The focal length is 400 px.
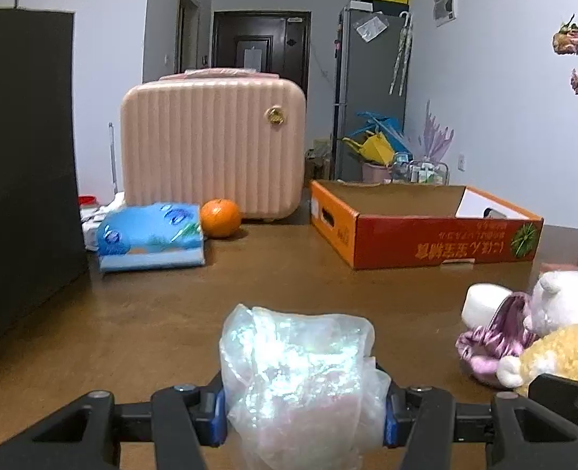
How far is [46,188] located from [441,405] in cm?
43.1

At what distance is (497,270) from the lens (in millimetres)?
507

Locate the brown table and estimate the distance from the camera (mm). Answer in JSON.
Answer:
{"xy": [148, 306], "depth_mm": 390}

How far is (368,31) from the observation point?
9.317ft

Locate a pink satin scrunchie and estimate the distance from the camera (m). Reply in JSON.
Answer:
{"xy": [497, 343], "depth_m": 0.274}

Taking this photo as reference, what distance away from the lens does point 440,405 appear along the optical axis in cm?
9.0

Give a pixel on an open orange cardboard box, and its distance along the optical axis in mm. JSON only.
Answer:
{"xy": [423, 237], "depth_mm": 491}

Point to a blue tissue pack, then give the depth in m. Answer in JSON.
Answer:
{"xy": [153, 240], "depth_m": 0.454}

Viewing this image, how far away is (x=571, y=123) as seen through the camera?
105.5cm

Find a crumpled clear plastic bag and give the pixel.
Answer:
(301, 375)

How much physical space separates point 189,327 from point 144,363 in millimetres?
66

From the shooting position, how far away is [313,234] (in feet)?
2.010

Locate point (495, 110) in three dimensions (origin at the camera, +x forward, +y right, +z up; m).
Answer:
(1.605, 0.944, 0.600)

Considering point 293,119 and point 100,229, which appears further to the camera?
point 293,119

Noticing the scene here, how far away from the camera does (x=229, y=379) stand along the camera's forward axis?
107 mm

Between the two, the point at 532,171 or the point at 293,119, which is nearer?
the point at 293,119

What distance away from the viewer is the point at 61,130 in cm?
38.8

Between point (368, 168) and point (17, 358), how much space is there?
2847mm

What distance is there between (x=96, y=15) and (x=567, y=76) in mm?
2897

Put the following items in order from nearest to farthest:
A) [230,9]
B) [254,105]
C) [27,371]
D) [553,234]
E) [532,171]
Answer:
[27,371], [254,105], [553,234], [532,171], [230,9]

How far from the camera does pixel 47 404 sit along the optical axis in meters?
0.238

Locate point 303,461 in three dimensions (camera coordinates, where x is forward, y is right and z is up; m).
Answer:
(0.099, 0.004, -0.064)

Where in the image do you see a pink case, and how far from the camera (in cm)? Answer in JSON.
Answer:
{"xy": [211, 152], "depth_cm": 61.2}
